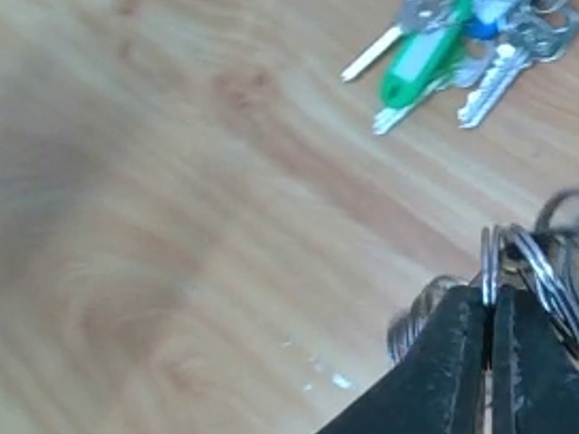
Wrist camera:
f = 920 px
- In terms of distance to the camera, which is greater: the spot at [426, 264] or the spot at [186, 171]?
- The spot at [186, 171]
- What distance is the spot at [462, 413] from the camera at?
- 93 millimeters
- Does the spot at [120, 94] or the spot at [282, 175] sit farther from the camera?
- The spot at [120, 94]
